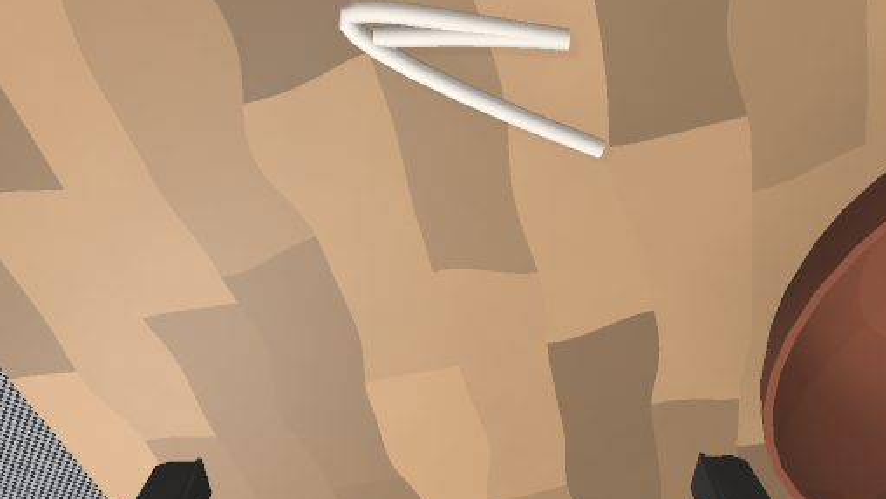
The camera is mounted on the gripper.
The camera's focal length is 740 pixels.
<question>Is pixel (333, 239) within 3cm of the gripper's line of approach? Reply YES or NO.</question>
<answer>NO</answer>
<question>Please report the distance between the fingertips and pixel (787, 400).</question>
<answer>~20.4cm</answer>
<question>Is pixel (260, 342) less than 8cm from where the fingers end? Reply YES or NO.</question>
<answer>NO</answer>
